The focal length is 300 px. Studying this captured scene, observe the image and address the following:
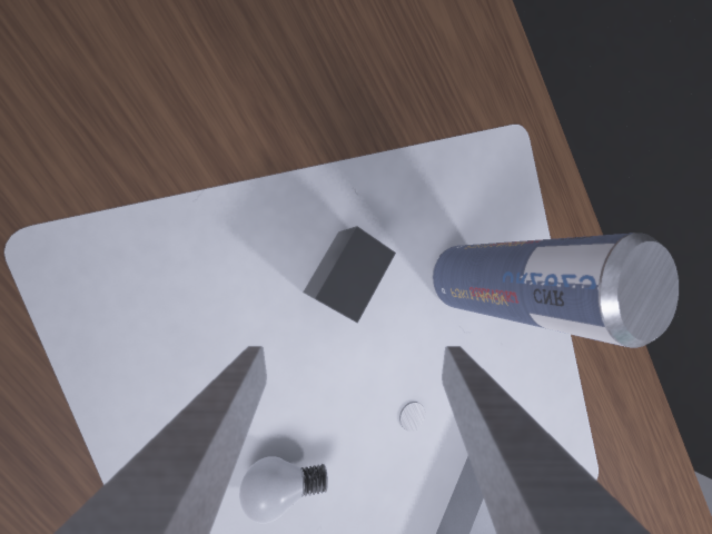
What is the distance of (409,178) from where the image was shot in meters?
0.25

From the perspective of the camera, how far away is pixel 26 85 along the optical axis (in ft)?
0.54

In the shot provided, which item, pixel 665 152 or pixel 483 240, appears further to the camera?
pixel 665 152

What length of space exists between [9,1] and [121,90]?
0.06 meters

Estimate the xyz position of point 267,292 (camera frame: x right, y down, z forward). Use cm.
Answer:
(-6.1, 1.7, 21.0)

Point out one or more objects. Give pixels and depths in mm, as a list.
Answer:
- block (349, 273): 187 mm
- bulb (278, 487): 184 mm
- can (566, 285): 145 mm

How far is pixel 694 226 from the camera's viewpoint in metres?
0.45

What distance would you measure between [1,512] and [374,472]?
221 mm

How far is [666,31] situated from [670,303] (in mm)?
438

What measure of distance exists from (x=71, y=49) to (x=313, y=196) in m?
0.15

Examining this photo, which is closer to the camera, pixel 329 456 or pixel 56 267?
pixel 56 267

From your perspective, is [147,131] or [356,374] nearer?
[147,131]

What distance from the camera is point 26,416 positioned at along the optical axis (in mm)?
168

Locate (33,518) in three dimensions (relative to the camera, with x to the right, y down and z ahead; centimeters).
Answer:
(-17.9, 14.0, 17.0)

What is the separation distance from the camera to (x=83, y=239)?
175 mm

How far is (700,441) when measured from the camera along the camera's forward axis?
2.062 ft

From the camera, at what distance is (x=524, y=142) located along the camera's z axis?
28.7cm

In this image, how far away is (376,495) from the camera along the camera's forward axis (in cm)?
24.1
